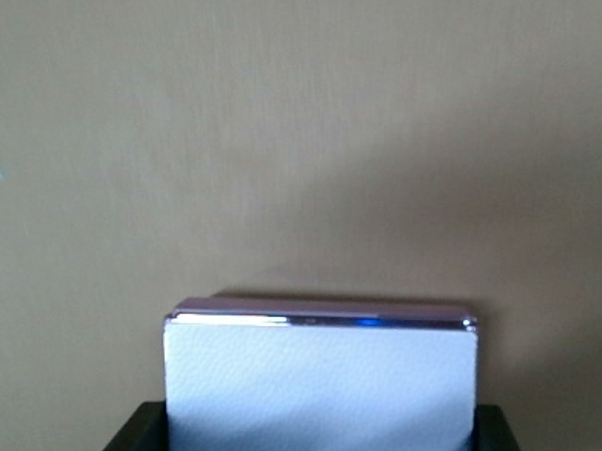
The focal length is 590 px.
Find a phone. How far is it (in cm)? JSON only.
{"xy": [322, 415], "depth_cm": 13.9}
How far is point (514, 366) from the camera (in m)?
0.150
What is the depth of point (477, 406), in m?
0.146
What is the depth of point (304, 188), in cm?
15.3
